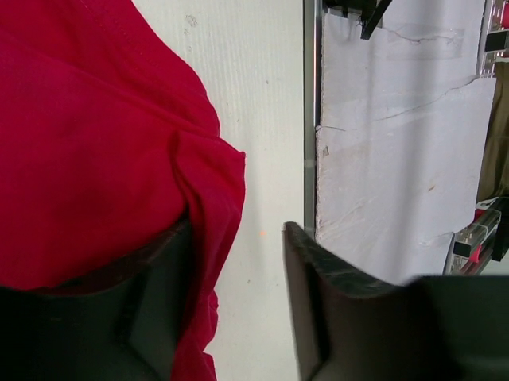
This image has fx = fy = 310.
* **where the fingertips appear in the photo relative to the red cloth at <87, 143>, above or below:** below
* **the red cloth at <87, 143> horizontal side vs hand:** left
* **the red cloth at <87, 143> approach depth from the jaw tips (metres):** 0.018
